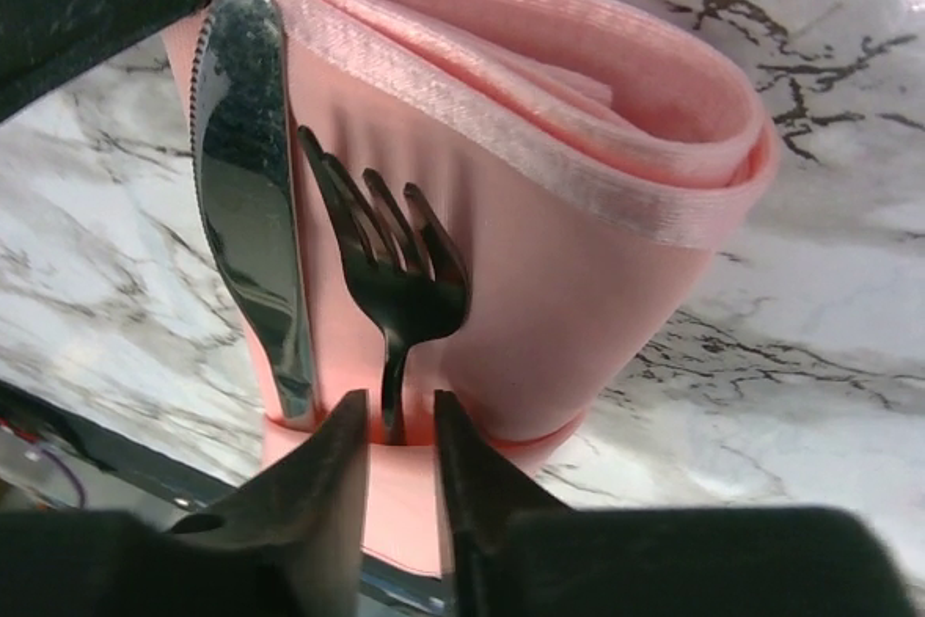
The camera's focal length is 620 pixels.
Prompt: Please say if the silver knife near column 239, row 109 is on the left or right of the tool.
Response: Left.

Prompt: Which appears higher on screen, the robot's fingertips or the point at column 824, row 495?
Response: The robot's fingertips.

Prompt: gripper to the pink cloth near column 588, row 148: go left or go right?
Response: Right.

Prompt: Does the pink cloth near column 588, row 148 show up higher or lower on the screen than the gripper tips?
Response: Higher.

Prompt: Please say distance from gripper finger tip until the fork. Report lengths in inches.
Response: 2.1 inches.

